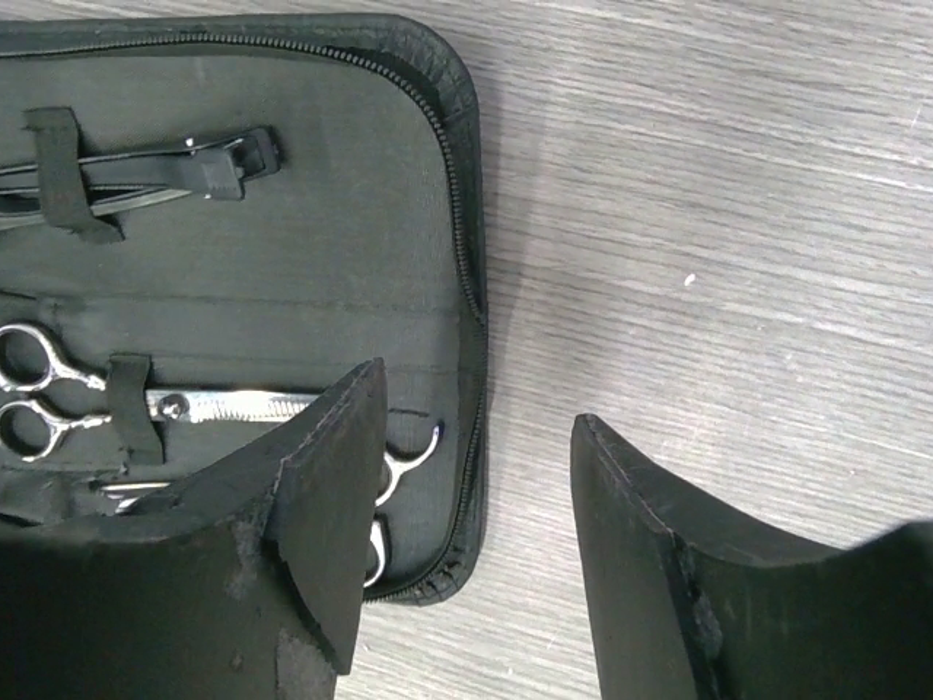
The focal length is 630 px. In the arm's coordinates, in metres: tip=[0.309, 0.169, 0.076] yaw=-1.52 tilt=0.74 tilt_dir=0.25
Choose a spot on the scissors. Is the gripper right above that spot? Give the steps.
Scissors: pixel (174, 404)
Spot straight below the gripper: (509, 371)
Gap right in the picture ~ -0.118 m
Gap up in the picture ~ -0.014 m
Picture right, in the arm's axes = (cos(yaw), sin(yaw)) = (cos(-1.52), sin(-1.52)) = (0.051, -0.999)
Picture up, in the arm's axes = (-sin(yaw), cos(yaw)) = (0.999, 0.051)
Move = gap right * picture right + gap up * picture up = -0.118 * (0.051, -0.999) + (-0.014) * (0.999, 0.051) = (-0.020, 0.117) m
Target = tip + move = (0.309, 0.169) + (-0.020, 0.117) = (0.289, 0.286) m
Length of the move = sqrt((-0.020)**2 + 0.117**2) = 0.119 m
Lined up (within 0.02 m)? 0.119 >= 0.02, so no
